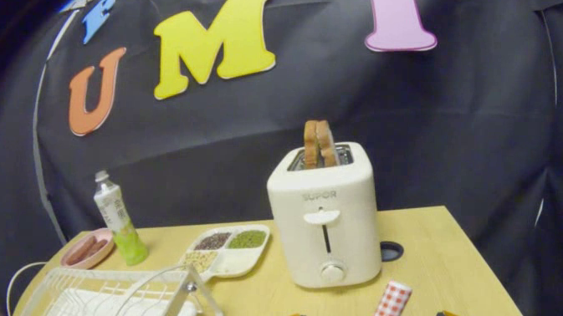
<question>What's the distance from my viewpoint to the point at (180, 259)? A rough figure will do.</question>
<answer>The camera is 45 centimetres from the point at (180, 259).</answer>
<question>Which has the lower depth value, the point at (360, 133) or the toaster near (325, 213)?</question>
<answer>It's the toaster near (325, 213).</answer>
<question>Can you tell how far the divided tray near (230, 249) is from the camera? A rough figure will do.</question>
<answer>Around 46 centimetres.</answer>
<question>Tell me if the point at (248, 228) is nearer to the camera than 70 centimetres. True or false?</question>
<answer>true</answer>
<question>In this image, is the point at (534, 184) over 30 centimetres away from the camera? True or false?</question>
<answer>true</answer>
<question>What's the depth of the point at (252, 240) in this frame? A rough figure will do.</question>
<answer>Depth: 48 centimetres.</answer>
